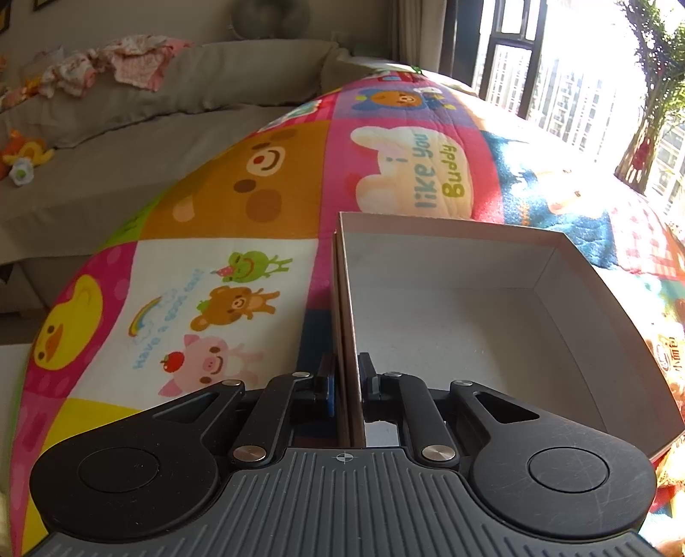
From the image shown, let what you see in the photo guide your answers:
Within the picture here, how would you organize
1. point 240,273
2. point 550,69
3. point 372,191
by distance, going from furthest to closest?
point 550,69, point 372,191, point 240,273

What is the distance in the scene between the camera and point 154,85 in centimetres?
86.5

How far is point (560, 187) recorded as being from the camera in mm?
338

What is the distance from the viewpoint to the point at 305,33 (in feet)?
3.34

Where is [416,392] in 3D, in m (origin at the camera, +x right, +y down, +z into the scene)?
(0.021, 0.032, 0.087)

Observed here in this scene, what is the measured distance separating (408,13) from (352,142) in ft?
3.07

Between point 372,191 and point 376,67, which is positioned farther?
point 376,67

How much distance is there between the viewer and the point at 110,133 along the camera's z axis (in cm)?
84.7

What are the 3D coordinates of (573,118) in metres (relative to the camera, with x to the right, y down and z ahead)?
(1.854, -1.330, 1.846)

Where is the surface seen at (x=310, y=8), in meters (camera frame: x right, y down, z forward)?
(-0.145, -1.135, 0.955)

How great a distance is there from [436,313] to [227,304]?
157mm

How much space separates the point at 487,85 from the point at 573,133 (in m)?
1.25

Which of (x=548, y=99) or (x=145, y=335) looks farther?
(x=548, y=99)

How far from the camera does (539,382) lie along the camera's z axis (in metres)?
0.18

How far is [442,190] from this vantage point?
0.32 m

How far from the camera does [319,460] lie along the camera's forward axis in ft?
0.19

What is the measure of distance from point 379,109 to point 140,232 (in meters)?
0.34

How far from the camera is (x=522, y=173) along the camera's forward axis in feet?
1.11

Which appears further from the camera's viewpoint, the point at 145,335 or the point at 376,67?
the point at 376,67

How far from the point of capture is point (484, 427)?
0.217ft

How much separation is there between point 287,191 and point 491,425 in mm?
290

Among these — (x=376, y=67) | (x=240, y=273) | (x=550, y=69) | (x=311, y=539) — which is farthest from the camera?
(x=550, y=69)

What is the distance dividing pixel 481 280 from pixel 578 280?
0.263ft
